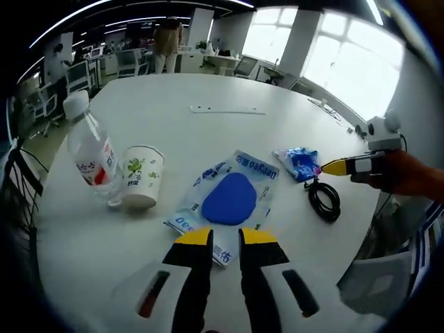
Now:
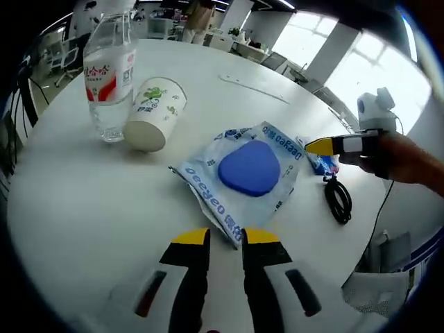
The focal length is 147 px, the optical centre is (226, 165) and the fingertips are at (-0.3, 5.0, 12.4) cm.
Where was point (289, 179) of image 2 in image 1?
[266, 200]
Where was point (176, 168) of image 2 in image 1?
[169, 221]
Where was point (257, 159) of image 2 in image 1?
[234, 190]
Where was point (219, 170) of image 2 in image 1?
[203, 211]
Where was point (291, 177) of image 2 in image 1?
[268, 198]
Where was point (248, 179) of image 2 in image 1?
[228, 212]
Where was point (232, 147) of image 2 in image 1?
[211, 186]
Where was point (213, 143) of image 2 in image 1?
[193, 189]
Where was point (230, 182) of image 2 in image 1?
[214, 219]
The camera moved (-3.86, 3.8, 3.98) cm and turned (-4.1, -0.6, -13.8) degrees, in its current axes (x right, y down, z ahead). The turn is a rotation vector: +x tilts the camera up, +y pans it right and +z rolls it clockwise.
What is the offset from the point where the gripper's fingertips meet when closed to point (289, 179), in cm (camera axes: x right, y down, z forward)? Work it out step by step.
Same point in image 1: (266, 200)
Lens distortion: too large to triangulate
Depth: about 21.0 cm
Right of the camera: about 9.7 cm
Down from the camera: about 2.2 cm
Offset = (right, down, depth) - fingertips = (9.7, 2.2, 21.0) - (-0.3, 5.0, 12.4) = (10.0, -2.8, 8.6) cm
Is that point where the fingertips would close? no
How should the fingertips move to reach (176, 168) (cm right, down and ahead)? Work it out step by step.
Same point in image 1: (169, 221)
Lens distortion: too large to triangulate
Depth: about 13.4 cm
Right of the camera: about -4.8 cm
Down from the camera: about 0.3 cm
Offset = (right, down, depth) - fingertips = (-4.8, 0.3, 13.4) - (-0.3, 5.0, 12.4) = (-4.5, -4.7, 1.0) cm
Is that point where the fingertips would close? no
